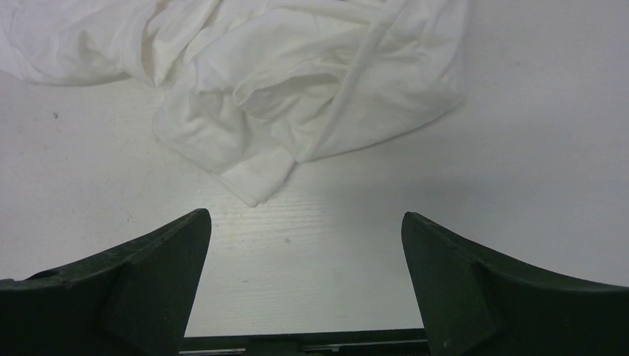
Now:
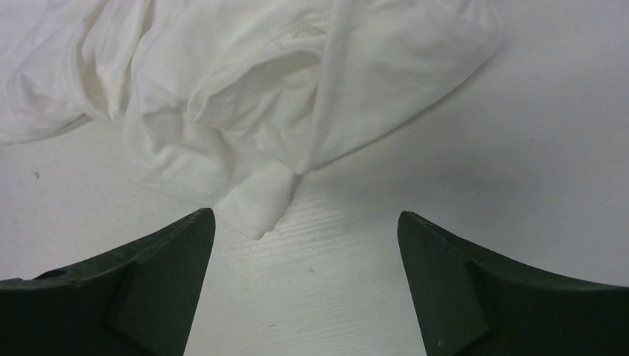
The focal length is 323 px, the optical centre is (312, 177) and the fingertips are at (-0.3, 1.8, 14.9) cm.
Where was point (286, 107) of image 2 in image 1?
[301, 109]
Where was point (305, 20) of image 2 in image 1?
[335, 52]
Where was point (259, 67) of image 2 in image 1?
[295, 78]
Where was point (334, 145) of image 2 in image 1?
[331, 146]
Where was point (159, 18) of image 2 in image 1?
[223, 21]
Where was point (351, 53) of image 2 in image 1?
[361, 83]
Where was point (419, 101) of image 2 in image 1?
[399, 128]
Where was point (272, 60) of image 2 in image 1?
[307, 75]
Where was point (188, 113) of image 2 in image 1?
[232, 98]
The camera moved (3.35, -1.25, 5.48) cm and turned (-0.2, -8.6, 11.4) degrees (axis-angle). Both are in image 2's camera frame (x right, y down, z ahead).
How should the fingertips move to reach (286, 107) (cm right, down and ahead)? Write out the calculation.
Match in image 1: (301, 109)
Lens distortion: small
Without the rotation = (301, 109) rotated by (0.2, 8.6, -11.4) degrees = (336, 106)
Disparity in x = 336 - 286 = 50 px
Pixels from centre = 336 - 312 = 24 px
Depth = (focal length * move right - pixels from centre * move ahead) / disparity = (323 * 3.35 - 24 * 5.48) / 50 = (1082.05 - 131.52) / 50 = 950.53 / 50 = 19.0 cm
Right of the camera = (x - centre x) * depth / focal length = (286 - 312) * 19.0 / 323 = -1.5 cm
Down from the camera = (y - centre y) * depth / focal length = (107 - 177) * 19.0 / 323 = -4.1 cm
From the fingertips = (right, down, depth) - fingertips = (-1.5, -4.1, 19.0) - (-0.3, 1.8, 14.9) = (-1.2, -5.9, 4.1) cm
If I closed now, would that point be between the fingertips? no
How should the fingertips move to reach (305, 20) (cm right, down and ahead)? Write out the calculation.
Match in image 1: (335, 52)
Lens distortion: small
Without the rotation = (335, 52) rotated by (0.2, 8.6, -11.4) degrees = (358, 42)
Disparity in x = 358 - 305 = 53 px
Pixels from centre = 358 - 312 = 46 px
Depth = (focal length * move right - pixels from centre * move ahead) / disparity = (323 * 3.35 - 46 * 5.48) / 53 = (1082.05 - 252.08) / 53 = 829.97 / 53 = 15.7 cm
Right of the camera = (x - centre x) * depth / focal length = (305 - 312) * 15.7 / 323 = -0.3 cm
Down from the camera = (y - centre y) * depth / focal length = (20 - 177) * 15.7 / 323 = -7.6 cm
From the fingertips = (right, down, depth) - fingertips = (-0.3, -7.6, 15.7) - (-0.3, 1.8, 14.9) = (0.0, -9.4, 0.8) cm
If I closed now, would that point be between the fingertips? no
